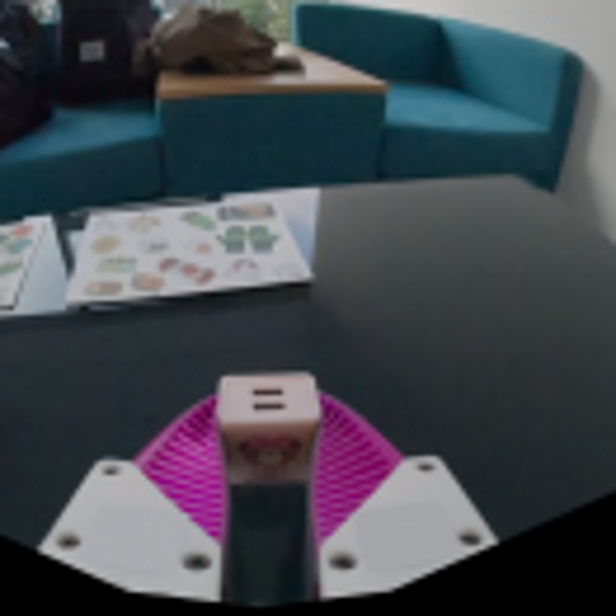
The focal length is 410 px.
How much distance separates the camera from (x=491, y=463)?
0.227 meters

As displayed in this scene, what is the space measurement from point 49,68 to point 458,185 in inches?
41.23

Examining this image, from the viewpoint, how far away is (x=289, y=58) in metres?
0.772

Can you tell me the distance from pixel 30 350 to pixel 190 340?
4.93 inches

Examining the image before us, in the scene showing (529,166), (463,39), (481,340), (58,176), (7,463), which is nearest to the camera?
(7,463)

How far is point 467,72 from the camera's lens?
123.4cm

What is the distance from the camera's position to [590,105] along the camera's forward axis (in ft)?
2.869

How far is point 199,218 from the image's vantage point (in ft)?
1.352

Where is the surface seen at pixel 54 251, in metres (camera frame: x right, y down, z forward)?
(-0.248, -0.047, 0.347)

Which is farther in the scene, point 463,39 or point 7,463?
point 463,39

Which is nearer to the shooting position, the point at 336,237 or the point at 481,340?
the point at 481,340

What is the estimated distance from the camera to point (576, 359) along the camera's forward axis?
11.53 inches

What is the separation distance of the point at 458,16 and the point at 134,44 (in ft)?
4.131

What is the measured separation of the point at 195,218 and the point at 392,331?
0.235 metres

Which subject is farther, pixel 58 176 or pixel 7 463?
pixel 58 176

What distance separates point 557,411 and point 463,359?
89mm

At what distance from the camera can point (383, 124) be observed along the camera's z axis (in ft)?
2.621

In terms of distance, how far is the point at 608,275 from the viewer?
388mm

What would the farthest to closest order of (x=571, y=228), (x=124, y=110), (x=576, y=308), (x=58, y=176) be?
(x=124, y=110) > (x=58, y=176) > (x=571, y=228) > (x=576, y=308)

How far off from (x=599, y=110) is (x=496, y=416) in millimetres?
1112

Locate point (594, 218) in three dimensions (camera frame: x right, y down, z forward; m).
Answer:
(0.872, -0.213, 0.983)

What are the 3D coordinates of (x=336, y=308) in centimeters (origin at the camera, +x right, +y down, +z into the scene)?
(2.3, 0.0, 32.8)

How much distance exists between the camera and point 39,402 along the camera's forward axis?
0.227 metres
